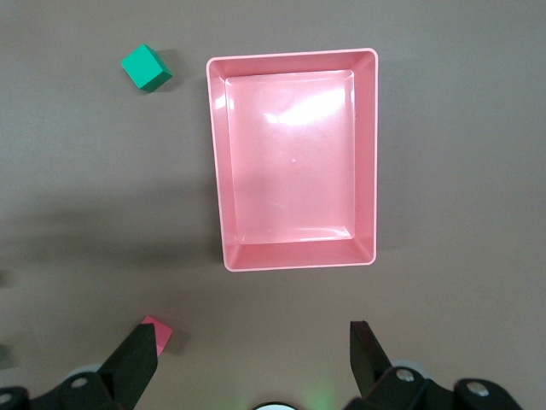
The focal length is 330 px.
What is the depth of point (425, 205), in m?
0.60
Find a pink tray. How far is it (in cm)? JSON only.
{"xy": [294, 115], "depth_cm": 57.1}
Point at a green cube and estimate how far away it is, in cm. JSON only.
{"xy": [142, 64], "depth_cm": 50.9}
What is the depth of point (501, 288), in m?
0.64
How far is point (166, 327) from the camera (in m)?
0.66
